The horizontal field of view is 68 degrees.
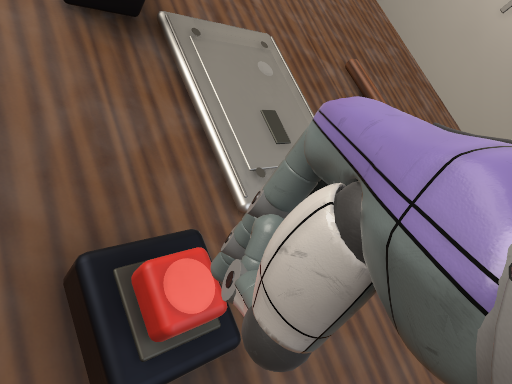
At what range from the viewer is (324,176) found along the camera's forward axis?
0.390ft

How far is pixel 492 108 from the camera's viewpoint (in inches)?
41.30

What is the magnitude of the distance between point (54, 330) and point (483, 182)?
10.18 inches

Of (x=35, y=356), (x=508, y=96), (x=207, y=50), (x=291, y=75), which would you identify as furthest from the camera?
(x=508, y=96)

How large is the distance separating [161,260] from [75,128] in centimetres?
16.8

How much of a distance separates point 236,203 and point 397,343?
0.235m

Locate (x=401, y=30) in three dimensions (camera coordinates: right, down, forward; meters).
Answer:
(0.465, -0.516, 1.209)

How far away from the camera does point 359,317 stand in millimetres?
398

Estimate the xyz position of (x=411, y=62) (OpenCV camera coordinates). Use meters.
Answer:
(0.369, -0.307, 0.896)

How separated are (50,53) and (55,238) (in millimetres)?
177

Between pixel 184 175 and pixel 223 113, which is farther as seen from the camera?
pixel 223 113

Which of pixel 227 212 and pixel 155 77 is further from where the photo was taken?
pixel 155 77

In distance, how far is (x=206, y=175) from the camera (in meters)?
0.372

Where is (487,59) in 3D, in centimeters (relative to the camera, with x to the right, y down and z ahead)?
(63.9, -36.6, 104.3)

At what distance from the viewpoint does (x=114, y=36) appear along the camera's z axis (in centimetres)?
39.2

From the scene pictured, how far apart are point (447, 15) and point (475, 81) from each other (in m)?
0.214

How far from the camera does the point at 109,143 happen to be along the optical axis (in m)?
0.328

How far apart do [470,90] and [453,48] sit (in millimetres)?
135

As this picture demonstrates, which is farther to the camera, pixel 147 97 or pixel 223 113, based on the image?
pixel 223 113

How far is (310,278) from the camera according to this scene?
0.299 ft

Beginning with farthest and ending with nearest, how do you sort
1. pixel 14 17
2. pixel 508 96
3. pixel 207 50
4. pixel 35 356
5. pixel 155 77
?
pixel 508 96 > pixel 207 50 > pixel 155 77 > pixel 14 17 > pixel 35 356

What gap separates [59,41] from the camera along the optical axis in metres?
0.349

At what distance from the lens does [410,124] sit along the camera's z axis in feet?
0.311
